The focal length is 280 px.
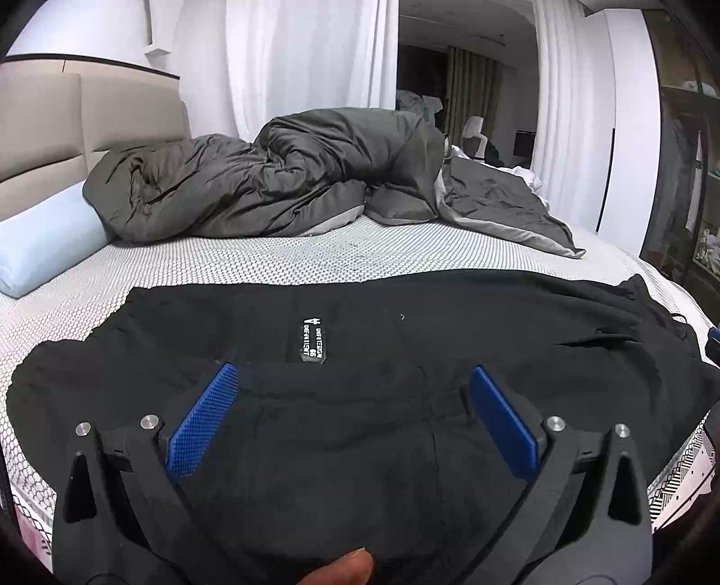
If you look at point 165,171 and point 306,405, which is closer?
point 306,405

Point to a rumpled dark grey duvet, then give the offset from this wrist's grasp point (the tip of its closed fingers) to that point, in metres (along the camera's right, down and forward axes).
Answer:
[270,185], offset (-0.211, -0.306, 0.533)

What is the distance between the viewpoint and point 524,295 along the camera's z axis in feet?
1.27

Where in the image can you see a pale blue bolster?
(41, 243)

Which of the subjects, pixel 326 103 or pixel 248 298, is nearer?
pixel 248 298

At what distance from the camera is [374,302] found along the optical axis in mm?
375

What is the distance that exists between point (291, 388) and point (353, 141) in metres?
0.85

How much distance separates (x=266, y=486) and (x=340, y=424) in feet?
0.25

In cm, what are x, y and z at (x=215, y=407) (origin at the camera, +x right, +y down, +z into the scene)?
(-5.0, 4.3, 8.7)

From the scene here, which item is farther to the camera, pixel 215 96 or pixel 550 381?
pixel 215 96

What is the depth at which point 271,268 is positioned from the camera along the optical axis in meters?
0.48

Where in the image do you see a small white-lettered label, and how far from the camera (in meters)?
[313, 342], 0.295 meters

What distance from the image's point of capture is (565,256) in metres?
0.64

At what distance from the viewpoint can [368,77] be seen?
60.43 inches

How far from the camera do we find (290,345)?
0.29 metres

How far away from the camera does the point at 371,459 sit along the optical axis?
0.17 metres

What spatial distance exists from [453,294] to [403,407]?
226 millimetres

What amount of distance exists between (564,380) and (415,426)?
0.607 feet

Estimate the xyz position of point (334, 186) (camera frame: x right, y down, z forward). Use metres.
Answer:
(-0.054, -0.315, 0.806)

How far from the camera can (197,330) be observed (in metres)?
0.30

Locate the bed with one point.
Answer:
(270,261)
